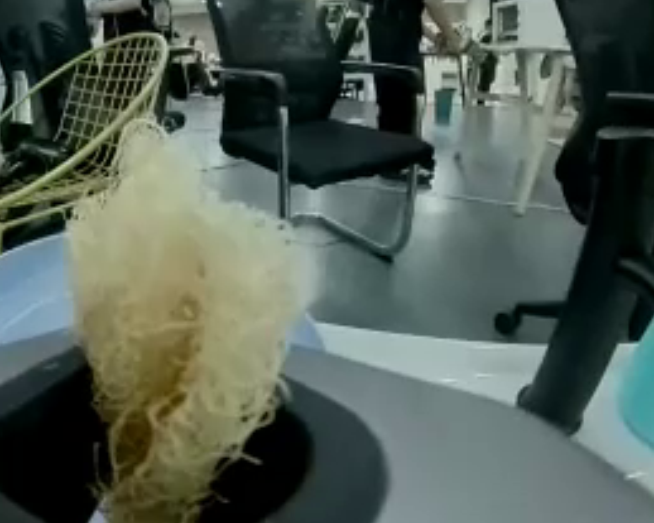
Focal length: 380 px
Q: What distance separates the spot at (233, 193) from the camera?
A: 179.4 cm.
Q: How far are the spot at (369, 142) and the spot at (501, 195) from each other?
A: 117.6 cm.
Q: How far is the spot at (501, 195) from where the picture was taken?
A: 198.8 cm.
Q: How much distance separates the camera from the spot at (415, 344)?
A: 30.5 cm.
